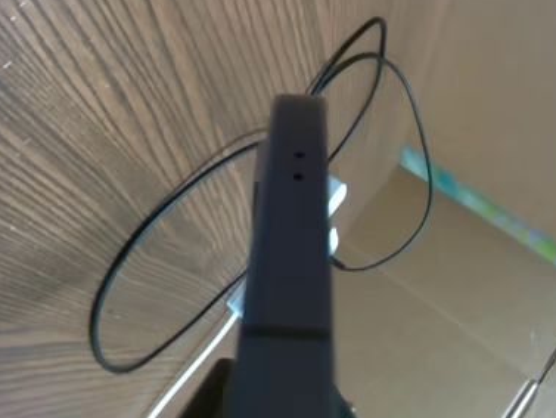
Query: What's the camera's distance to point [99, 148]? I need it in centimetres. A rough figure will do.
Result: Estimated at 23 centimetres.
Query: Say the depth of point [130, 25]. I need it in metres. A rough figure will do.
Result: Estimated at 0.20 metres.
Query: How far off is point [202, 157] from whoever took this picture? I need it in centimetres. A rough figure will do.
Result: Approximately 32 centimetres.
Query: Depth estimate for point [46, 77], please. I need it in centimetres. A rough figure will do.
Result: Estimated at 18 centimetres.
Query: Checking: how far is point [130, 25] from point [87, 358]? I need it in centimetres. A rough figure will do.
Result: ~25 centimetres
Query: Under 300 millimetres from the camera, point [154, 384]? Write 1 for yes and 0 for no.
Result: 0
